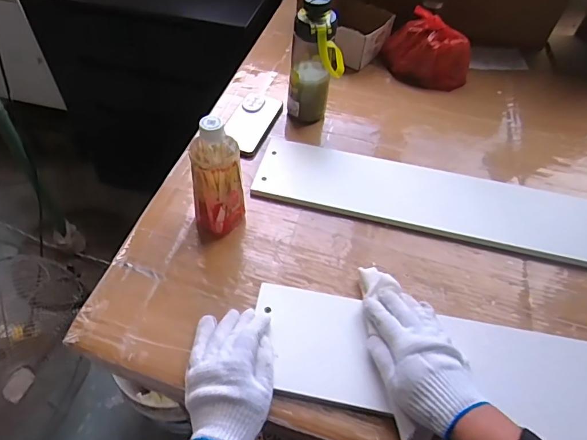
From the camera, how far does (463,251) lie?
63.8 centimetres

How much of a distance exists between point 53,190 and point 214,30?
1.157 meters

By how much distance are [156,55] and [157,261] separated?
0.989 meters

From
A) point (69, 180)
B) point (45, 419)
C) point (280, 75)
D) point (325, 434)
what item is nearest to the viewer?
point (325, 434)

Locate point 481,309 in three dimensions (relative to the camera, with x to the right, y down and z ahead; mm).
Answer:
(252, 119, 590)

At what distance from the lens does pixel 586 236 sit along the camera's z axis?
690 mm

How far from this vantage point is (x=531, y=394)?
0.550m

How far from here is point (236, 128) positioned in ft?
2.542

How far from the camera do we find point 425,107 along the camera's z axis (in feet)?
3.157

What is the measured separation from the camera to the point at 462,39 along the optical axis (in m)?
0.871

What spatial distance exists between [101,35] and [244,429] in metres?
1.292

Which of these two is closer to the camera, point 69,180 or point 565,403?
point 565,403

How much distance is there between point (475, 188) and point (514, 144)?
0.190 meters

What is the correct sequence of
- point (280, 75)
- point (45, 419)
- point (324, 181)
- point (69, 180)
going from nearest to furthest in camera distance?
point (324, 181) → point (280, 75) → point (45, 419) → point (69, 180)

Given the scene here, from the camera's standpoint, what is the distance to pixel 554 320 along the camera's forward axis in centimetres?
59.0

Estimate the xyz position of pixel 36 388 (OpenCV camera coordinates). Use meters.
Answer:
(-0.711, 0.466, 1.142)

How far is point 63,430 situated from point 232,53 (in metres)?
1.205

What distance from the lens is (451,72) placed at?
92.6 cm

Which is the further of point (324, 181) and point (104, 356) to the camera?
point (324, 181)

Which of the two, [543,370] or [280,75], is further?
[280,75]

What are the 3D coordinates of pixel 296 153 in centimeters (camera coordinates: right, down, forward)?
(0.5, -11.8, 73.8)

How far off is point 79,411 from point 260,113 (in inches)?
40.22

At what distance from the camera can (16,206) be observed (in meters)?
1.721
